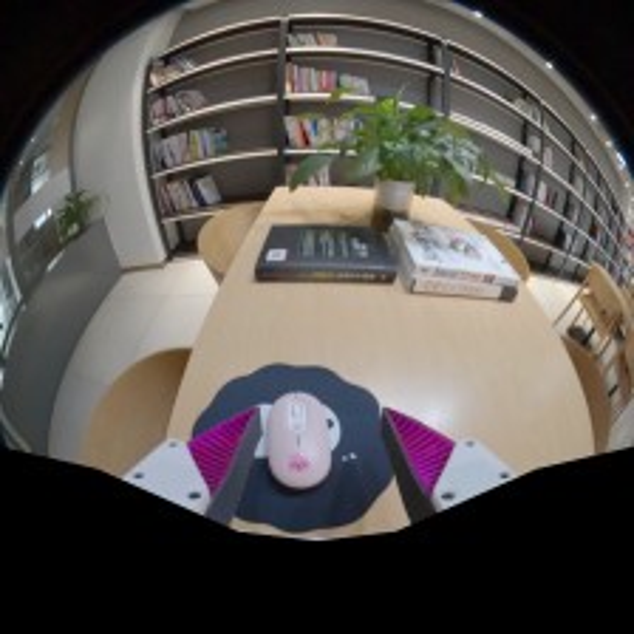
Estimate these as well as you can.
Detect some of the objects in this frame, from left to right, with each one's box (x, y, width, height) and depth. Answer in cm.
- black mouse pad: [192, 365, 201, 167], 20.9 cm
- wooden chair: [198, 201, 65, 82], 72.9 cm
- black book: [255, 226, 141, 57], 44.5 cm
- pink computer mouse: [266, 393, 65, 97], 21.8 cm
- green potted plant: [289, 88, 218, 144], 36.0 cm
- white book: [393, 221, 128, 65], 42.7 cm
- white book: [399, 258, 119, 45], 40.3 cm
- wooden chair: [470, 218, 59, 65], 65.2 cm

